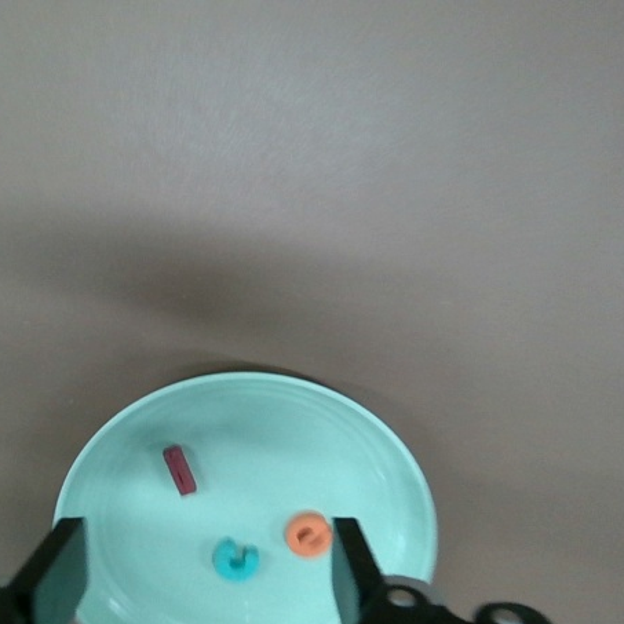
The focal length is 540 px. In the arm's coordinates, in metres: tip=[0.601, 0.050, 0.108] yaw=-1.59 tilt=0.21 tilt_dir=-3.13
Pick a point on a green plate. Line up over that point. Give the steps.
Green plate: at (376, 441)
Where the gripper would land: (220, 395)
Error right in the image ≈ 0.078 m
Error up in the image ≈ -0.023 m
Image right, in the arm's axes = (cos(yaw), sin(yaw)) = (cos(-1.59), sin(-1.59)) = (-0.019, -1.000)
Image up, in the arm's axes = (-sin(yaw), cos(yaw)) = (1.000, -0.019)
Move = error right · image right + error up · image up = 0.078 · (-0.019, -1.000) + (-0.023) · (1.000, -0.019) = (-0.024, -0.078) m
Target = tip + move = (0.601, 0.050) + (-0.024, -0.078) = (0.577, -0.028) m
Distance to move = √((-0.024)² + (-0.078)²) = 0.082 m
Lined up already (within 0.02 m)? 0.082 ≥ 0.02, so no
